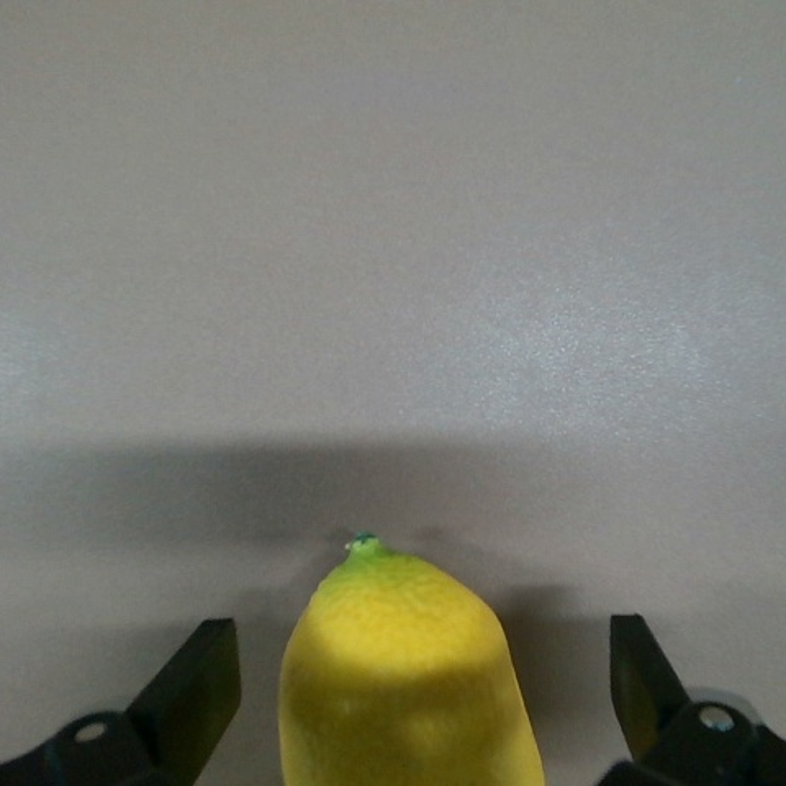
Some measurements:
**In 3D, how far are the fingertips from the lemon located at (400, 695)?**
27 mm in a straight line.

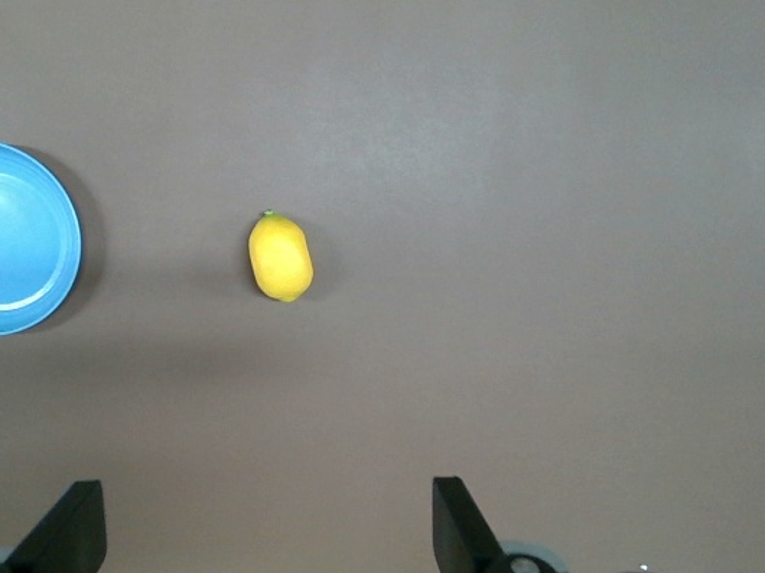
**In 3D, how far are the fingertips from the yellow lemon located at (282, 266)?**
386 mm in a straight line.

